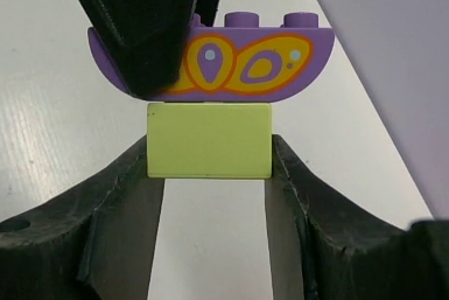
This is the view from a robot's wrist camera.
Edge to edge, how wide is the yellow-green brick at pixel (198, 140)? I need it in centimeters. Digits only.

1.9

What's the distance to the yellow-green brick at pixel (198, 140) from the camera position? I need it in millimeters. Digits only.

119

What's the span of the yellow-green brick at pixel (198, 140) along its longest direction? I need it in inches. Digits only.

1.3

